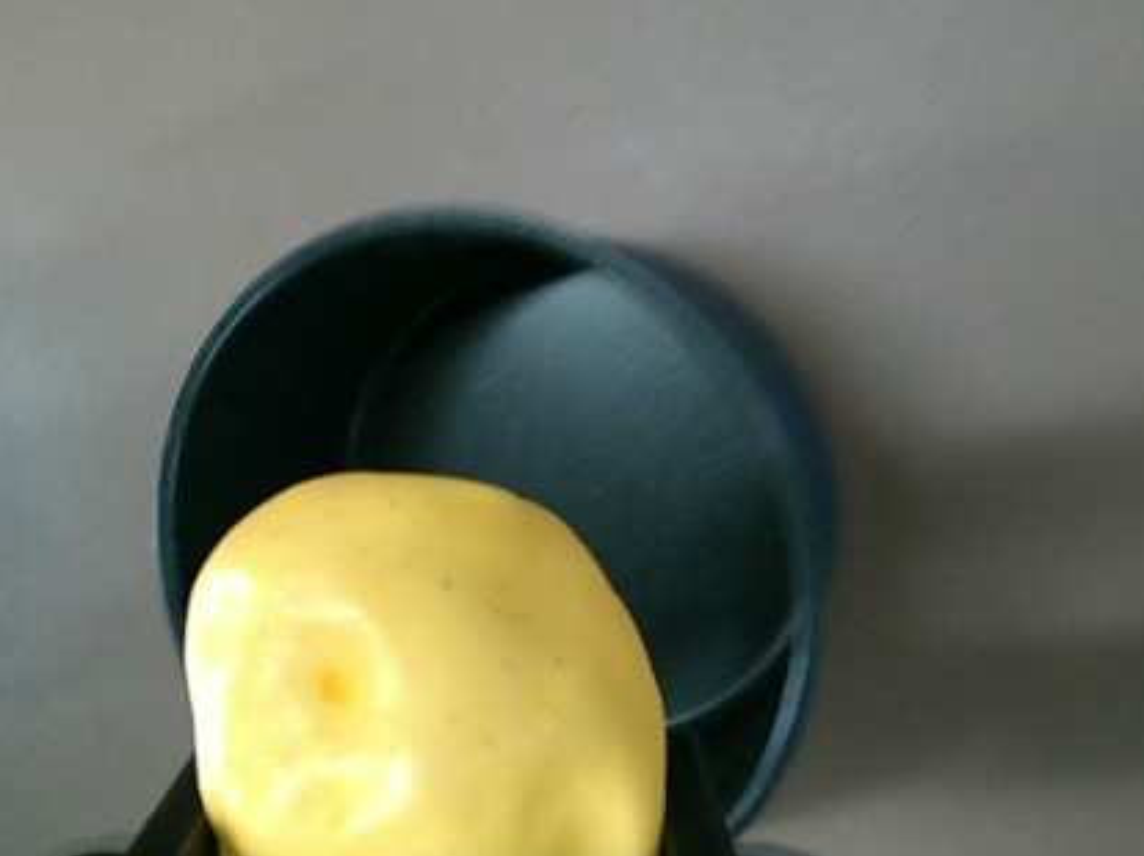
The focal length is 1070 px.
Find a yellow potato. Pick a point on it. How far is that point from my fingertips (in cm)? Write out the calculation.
Where the fingertips would meet: at (458, 785), depth ≈ 16.4 cm
Yellow potato: at (426, 708), depth ≈ 12.3 cm
Ahead = object depth - fingertip depth = 12.3 - 16.4 = -4.1 cm
Right of the fingertips ≈ -0.1 cm
Down from the fingertips ≈ -2.4 cm
Total distance = √(ahead² + right² + down²) = √((-4.1)² + (-0.1)² + (-2.4)²) = 4.8 cm
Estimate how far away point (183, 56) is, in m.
0.36
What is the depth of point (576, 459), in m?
0.32
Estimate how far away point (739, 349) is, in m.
0.24
